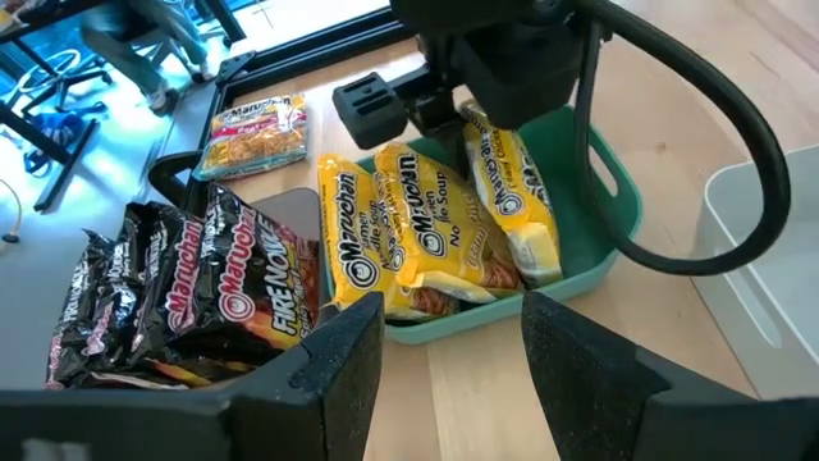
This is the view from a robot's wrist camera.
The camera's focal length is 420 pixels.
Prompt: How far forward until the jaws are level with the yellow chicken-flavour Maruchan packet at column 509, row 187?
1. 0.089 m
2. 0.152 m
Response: 2.

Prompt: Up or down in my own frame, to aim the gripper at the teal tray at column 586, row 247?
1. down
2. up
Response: 1.

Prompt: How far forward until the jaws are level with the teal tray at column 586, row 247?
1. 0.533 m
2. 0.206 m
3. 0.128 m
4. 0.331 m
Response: 2.

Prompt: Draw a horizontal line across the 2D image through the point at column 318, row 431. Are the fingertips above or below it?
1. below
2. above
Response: 2.

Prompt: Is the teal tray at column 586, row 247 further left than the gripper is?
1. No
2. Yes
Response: 1.

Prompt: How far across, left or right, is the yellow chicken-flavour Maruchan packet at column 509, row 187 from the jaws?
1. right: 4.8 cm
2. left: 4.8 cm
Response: 1.

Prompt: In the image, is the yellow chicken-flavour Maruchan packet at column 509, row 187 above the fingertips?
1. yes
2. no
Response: 1.

